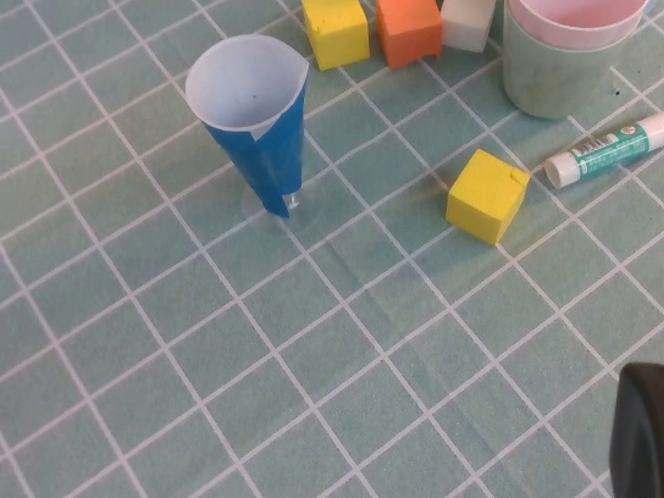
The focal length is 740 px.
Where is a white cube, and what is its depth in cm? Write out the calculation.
Pixel: (470, 1)
Endpoints: (441, 10), (491, 21)
Apparent size = sqrt((491 - 441)**2 + (21 - 10)**2) = 51 px
Physical size ~ 3.3 cm
Depth = focal length * physical size / apparent size = 740 * 3.3 / 51 = 47.9 cm
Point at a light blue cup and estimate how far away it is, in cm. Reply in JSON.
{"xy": [245, 87], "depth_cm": 38.2}
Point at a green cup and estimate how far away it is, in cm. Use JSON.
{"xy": [552, 81], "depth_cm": 42.9}
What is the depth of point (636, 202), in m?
0.46
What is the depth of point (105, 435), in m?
0.40
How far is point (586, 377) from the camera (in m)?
0.41
